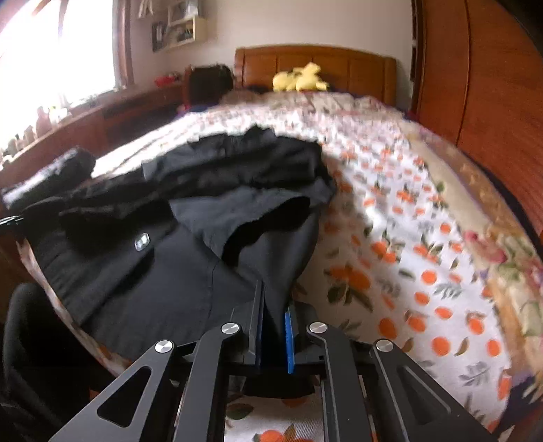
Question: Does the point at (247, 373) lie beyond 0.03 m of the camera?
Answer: yes

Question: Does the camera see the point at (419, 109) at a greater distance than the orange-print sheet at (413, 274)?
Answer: yes

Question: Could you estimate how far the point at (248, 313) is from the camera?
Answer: about 8.8 cm

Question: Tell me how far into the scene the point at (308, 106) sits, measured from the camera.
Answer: about 123.9 cm

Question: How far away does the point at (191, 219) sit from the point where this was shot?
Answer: about 25.2 cm

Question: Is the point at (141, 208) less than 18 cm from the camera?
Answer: no

